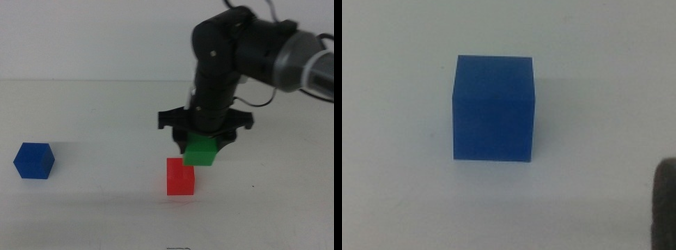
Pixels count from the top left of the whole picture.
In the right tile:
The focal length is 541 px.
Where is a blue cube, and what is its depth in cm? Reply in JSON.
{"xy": [493, 107], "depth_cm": 32.7}
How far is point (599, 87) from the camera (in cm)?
42.4
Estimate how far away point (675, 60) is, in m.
0.457
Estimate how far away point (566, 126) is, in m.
0.386
